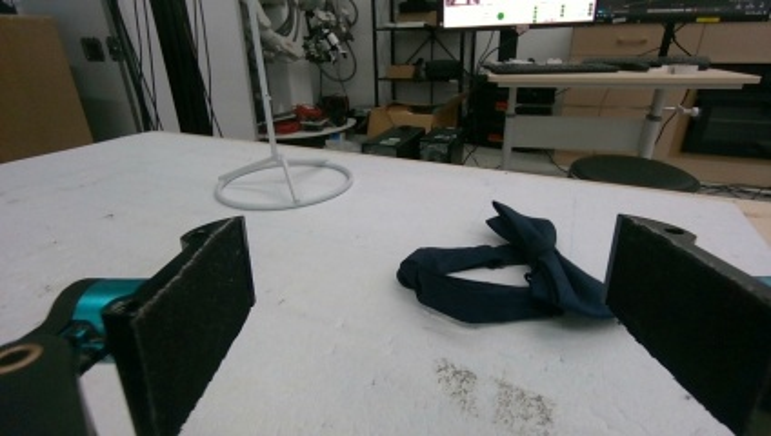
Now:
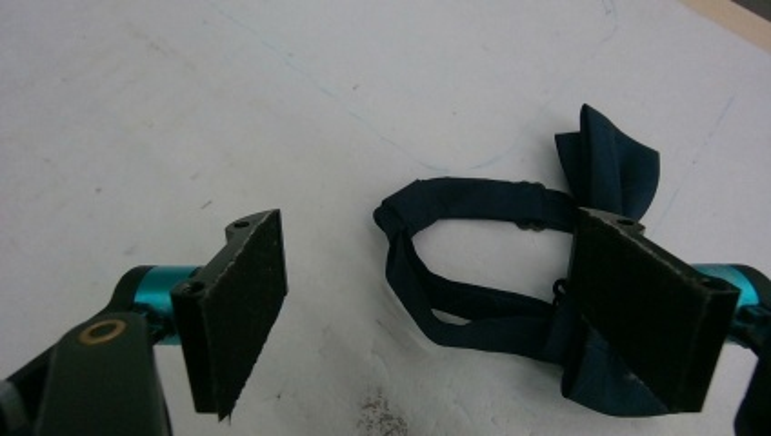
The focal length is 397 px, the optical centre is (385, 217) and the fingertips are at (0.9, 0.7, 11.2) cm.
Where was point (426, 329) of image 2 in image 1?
[462, 317]
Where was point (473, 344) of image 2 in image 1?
[496, 318]
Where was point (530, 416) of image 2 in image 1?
[554, 348]
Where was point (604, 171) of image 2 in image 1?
[525, 227]
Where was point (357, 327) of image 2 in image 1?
[413, 334]
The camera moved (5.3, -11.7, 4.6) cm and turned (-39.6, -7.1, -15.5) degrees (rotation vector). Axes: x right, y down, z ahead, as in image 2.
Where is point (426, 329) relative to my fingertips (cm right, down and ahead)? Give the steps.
Same point in image 1: (462, 317)
Lens distortion: small
Corrected for the turn = (462, 317) rotated by (39.6, 7.1, 15.5) degrees = (530, 58)
Shift in y = 58 - 329 = -271 px
Pixels from centre = 58 - 217 = -159 px
Depth = (focal length * move down - pixels from centre * move ahead) / shift = (397 * (-11.7) - (-159) * 4.6) / (-271) = (-4644.9 - (-731.4)) / (-271) = -3913.5 / (-271) = 14.4 cm
Right of the camera = (x - centre x) * depth / focal length = (426 - 385) * 14.4 / 397 = 1.5 cm
Down from the camera = (y - centre y) * depth / focal length = (329 - 217) * 14.4 / 397 = 4.1 cm
Offset = (right, down, depth) - fingertips = (1.5, 4.1, 14.4) - (0.9, 0.7, 11.2) = (0.6, 3.4, 3.2) cm
Between the fingers? no
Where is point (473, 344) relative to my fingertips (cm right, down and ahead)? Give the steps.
Same point in image 1: (496, 318)
Lens distortion: small
Corrected for the turn = (496, 318) rotated by (39.6, 7.1, 15.5) degrees = (565, 69)
Shift in y = 69 - 344 = -275 px
Pixels from centre = 69 - 217 = -148 px
Depth = (focal length * move down - pixels from centre * move ahead) / shift = (397 * (-11.7) - (-148) * 4.6) / (-275) = (-4644.9 - (-680.8)) / (-275) = -3964.1 / (-275) = 14.4 cm
Right of the camera = (x - centre x) * depth / focal length = (473 - 385) * 14.4 / 397 = 3.2 cm
Down from the camera = (y - centre y) * depth / focal length = (344 - 217) * 14.4 / 397 = 4.6 cm
Offset = (right, down, depth) - fingertips = (3.2, 4.6, 14.4) - (0.9, 0.7, 11.2) = (2.3, 3.9, 3.2) cm
Between the fingers? no
